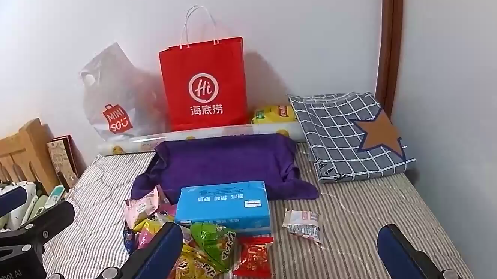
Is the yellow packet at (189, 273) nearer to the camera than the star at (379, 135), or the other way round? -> The yellow packet is closer.
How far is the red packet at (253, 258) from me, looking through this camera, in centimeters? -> 31.8 centimeters, roughly.
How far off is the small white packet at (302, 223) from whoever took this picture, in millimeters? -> Roughly 379 millimeters from the viewpoint.
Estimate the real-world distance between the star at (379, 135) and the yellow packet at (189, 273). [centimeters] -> About 53.6 centimeters.
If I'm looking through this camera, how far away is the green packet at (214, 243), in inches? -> I'd say 11.7 inches.
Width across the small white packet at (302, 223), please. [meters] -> About 0.066 meters across.
